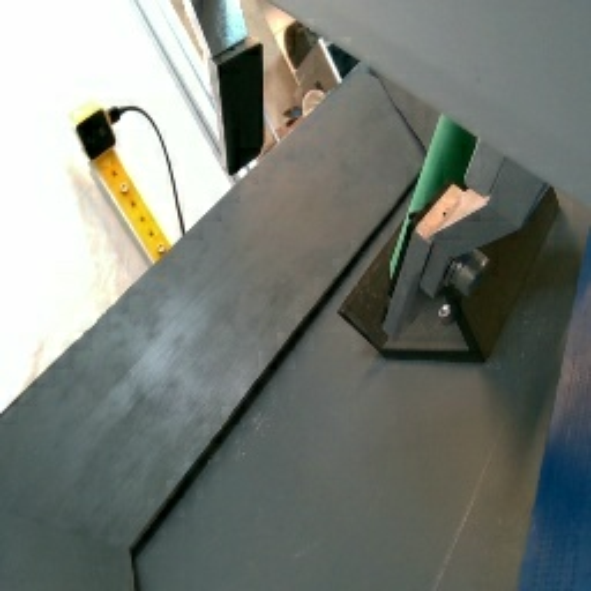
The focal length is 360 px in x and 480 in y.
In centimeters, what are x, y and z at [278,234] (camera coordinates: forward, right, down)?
(47.2, -1.4, -6.2)

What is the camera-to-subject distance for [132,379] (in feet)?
1.280

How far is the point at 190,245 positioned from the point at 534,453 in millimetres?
415

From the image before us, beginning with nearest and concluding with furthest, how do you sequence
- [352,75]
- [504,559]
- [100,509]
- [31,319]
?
[504,559] < [100,509] < [31,319] < [352,75]

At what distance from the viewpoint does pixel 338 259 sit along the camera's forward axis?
44.4 centimetres

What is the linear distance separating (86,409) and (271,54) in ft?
10.835

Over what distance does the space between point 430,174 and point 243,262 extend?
284 millimetres

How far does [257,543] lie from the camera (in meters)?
0.222

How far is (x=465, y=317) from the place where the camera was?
0.636 ft

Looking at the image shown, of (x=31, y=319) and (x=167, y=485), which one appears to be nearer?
(x=167, y=485)

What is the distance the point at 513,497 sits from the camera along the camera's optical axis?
0.141 metres

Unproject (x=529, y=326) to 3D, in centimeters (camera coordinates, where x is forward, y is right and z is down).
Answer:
(19.3, 13.0, 1.2)

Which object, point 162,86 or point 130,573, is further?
point 162,86

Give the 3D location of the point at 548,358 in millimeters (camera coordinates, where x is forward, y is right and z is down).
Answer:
(172, 125, 22)

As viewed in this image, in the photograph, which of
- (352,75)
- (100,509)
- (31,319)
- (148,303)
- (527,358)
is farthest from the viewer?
(352,75)

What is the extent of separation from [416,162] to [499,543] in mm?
455

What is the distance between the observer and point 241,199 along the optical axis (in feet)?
1.674

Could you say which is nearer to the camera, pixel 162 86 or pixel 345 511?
pixel 345 511

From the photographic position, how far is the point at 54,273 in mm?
490

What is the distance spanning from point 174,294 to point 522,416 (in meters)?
0.374

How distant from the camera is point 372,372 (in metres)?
0.264

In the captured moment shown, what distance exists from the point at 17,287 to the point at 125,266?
5.41 inches

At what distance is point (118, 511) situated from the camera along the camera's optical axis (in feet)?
1.076
